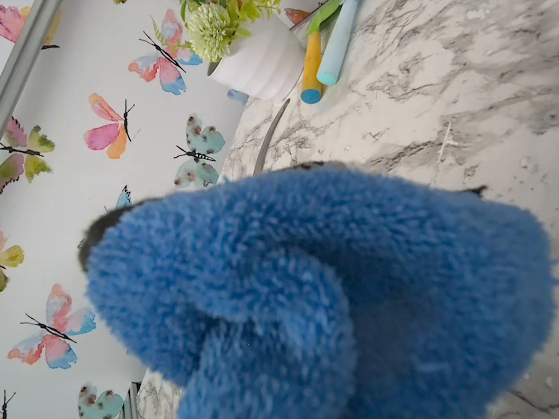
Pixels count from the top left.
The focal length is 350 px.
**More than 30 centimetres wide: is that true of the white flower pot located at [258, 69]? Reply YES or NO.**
NO.

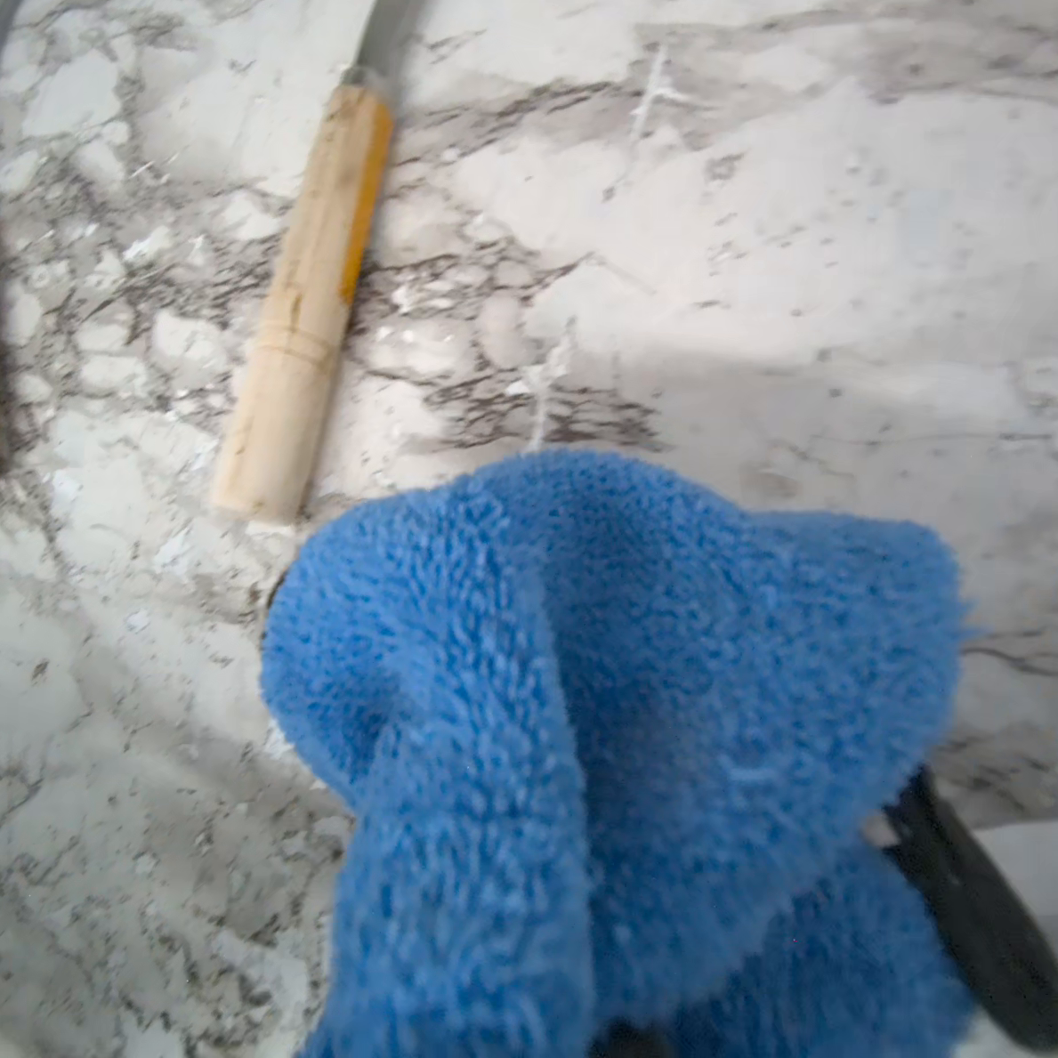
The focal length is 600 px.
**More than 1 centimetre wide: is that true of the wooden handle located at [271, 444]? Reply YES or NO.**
YES.

